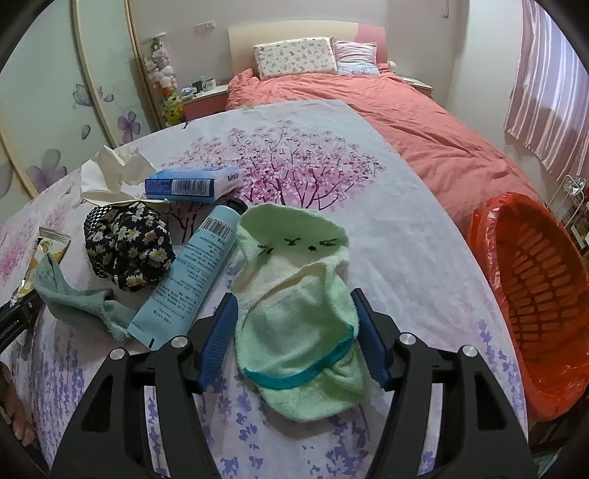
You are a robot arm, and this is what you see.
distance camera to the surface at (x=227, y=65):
1546 millimetres
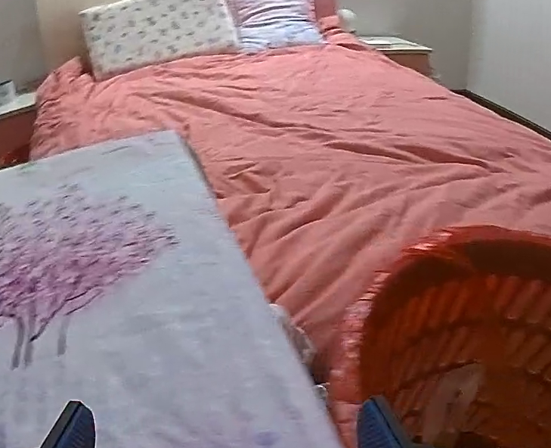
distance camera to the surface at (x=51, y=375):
216 millimetres
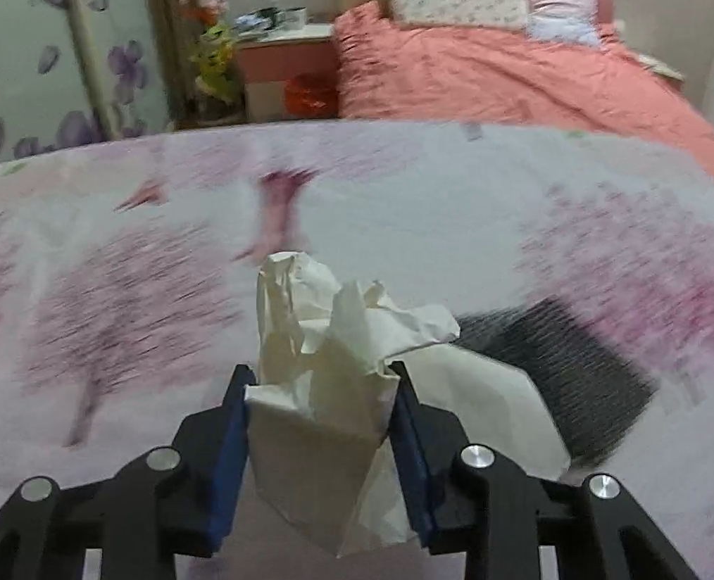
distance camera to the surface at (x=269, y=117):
1844 millimetres
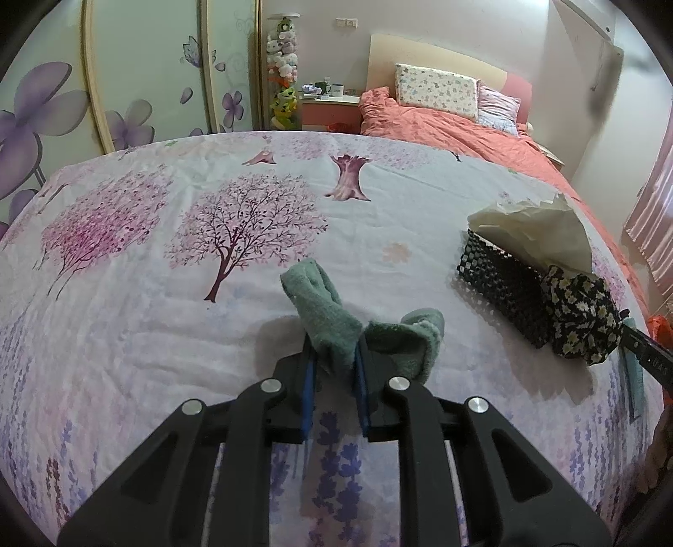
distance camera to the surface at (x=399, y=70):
1397 millimetres
